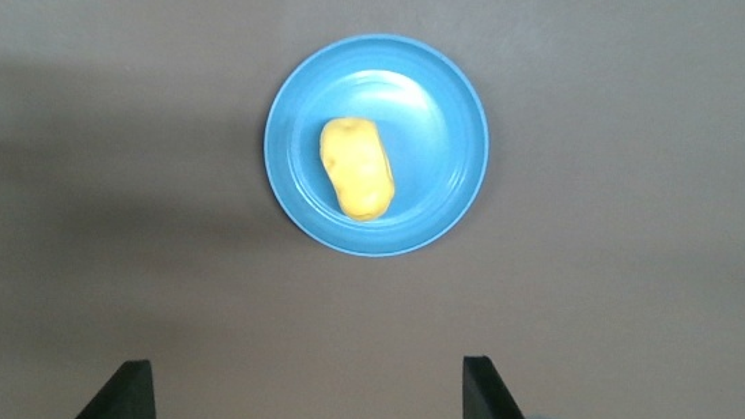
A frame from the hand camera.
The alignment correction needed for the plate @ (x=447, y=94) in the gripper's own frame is 104 millimeters to the right and 96 millimeters up.
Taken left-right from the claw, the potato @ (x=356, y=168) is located 25 millimeters to the right.
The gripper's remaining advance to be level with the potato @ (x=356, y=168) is 278 millimeters.
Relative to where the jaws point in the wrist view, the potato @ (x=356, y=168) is 35 millimeters up.
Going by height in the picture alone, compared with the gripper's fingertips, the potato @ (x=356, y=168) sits higher.
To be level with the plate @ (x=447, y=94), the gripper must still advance 303 millimeters.
